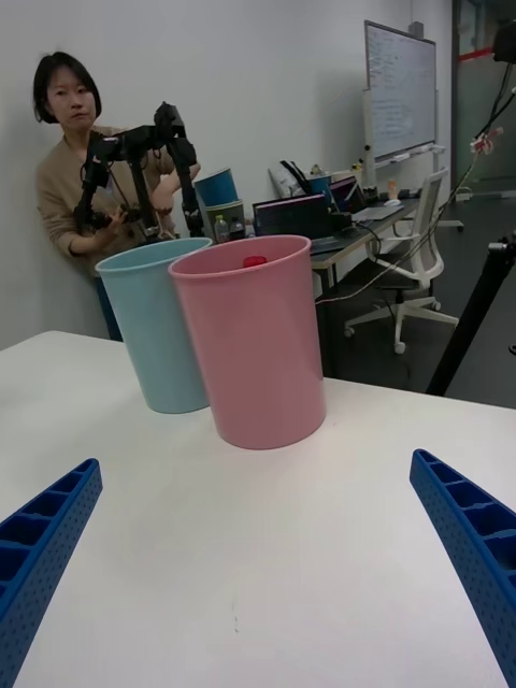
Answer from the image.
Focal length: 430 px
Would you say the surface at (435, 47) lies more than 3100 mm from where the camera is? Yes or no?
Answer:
yes
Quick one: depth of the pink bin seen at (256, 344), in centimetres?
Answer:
44.1 cm
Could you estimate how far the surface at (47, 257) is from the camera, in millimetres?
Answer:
1585 mm
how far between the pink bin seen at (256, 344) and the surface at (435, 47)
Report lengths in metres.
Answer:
5.205 m
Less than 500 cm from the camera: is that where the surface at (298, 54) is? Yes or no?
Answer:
yes
